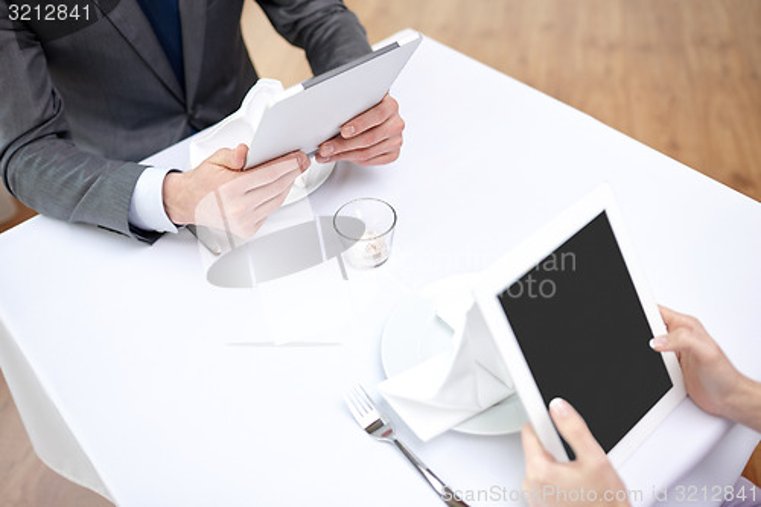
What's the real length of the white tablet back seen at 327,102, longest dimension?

around 222 millimetres

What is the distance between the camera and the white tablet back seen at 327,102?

around 1075 millimetres

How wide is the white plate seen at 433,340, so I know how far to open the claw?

around 170 millimetres

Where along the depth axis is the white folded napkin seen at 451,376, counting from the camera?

around 932 millimetres

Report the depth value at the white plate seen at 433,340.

around 1040 millimetres

